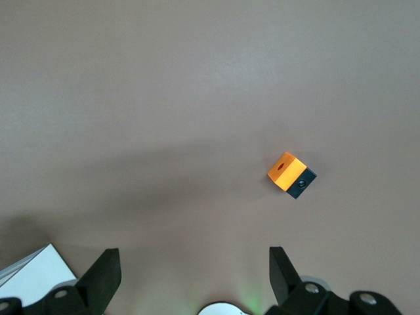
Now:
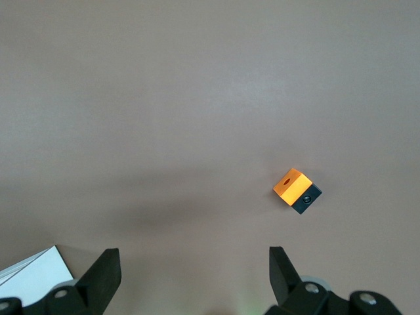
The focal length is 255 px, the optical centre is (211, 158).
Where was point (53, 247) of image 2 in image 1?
[49, 245]
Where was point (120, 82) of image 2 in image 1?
[101, 72]
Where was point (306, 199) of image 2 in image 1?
[301, 183]
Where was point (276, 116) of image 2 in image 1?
[267, 99]
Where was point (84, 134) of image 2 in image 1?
[69, 129]
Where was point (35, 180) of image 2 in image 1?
[24, 180]
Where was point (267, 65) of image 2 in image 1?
[255, 45]
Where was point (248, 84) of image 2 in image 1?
[236, 67]
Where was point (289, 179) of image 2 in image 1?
[282, 164]
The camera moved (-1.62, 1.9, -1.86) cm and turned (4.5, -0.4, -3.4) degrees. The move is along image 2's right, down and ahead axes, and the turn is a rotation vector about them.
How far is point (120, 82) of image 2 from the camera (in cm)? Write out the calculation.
In image 1: (101, 72)
Lens distortion: small
Corrected for the turn = (101, 72) rotated by (-4.5, 0.4, 3.4) degrees = (110, 88)
Disparity in x = 110 - 120 = -10 px
Pixels from centre = 110 - 211 = -101 px
Depth = (focal length * move right - pixels from centre * move ahead) / disparity = (255 * (-1.62) - (-101) * (-1.86)) / (-10) = (-413.1 - 187.86) / (-10) = -600.96 / (-10) = 60.1 cm
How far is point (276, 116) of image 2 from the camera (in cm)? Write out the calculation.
In image 1: (267, 99)
Lens distortion: small
Corrected for the turn = (267, 99) rotated by (-4.5, 0.4, 3.4) degrees = (271, 123)
Disparity in y = 123 - 116 = 7 px, too small to triangulate
Depth: about 61.4 cm
